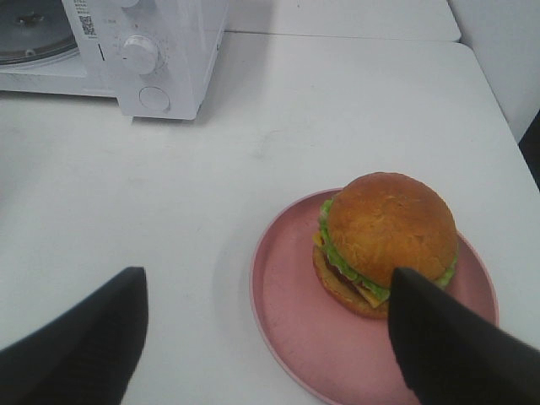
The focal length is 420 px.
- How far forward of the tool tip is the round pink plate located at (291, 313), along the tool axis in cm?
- Approximately 19.8 cm.
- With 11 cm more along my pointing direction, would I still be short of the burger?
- yes
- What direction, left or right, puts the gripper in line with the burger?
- Easy: right.
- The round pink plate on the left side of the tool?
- no
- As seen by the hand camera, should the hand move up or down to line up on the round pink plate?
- Down, in the image.
